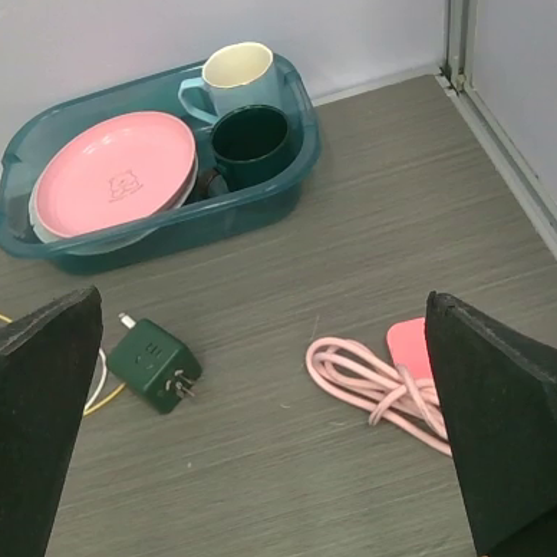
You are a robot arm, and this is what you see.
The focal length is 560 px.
> What is the fingertip distance to the dark green adapter, in centimetres? Round it. Write numbers in words.
Thirty-six centimetres
